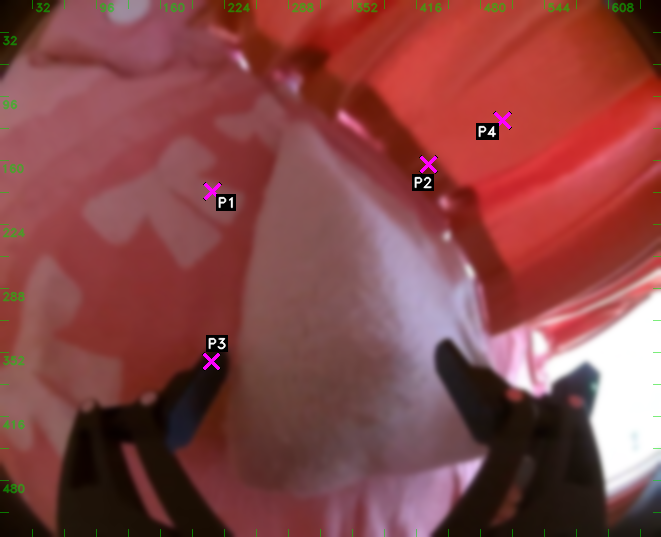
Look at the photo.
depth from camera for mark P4 About 8.7 inches.
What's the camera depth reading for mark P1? Mark P1 sits about 6.3 inches away.
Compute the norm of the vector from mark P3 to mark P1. Close to 4.7 inches.
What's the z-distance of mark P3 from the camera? Maybe 3.7 inches.
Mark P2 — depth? 13.0 inches, roughly.
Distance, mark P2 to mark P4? Just about 5.3 inches.
